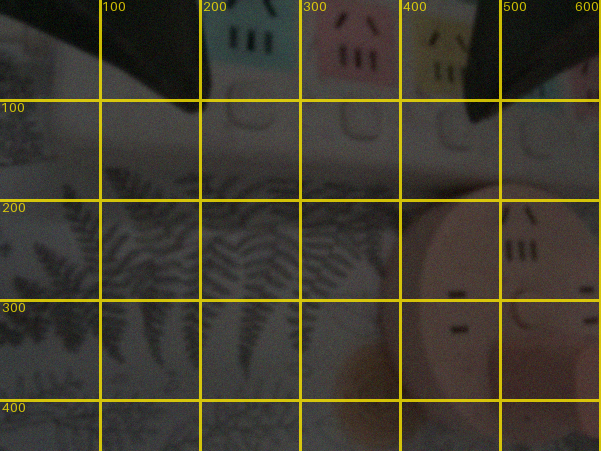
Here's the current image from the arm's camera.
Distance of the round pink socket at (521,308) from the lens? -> 227 millimetres.
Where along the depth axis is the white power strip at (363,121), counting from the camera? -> 211 millimetres or so.
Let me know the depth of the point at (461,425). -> The point at (461,425) sits about 220 millimetres away.
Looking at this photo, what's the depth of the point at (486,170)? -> 230 millimetres.
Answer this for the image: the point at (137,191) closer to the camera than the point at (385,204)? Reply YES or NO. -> YES
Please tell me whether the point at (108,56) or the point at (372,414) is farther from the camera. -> The point at (372,414) is further.
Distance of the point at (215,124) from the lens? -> The point at (215,124) sits about 193 millimetres away.
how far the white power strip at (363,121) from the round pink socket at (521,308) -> Roughly 95 millimetres.
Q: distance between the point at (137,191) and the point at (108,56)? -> Roughly 113 millimetres in a straight line.
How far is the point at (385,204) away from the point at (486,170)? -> It comes to 44 millimetres.
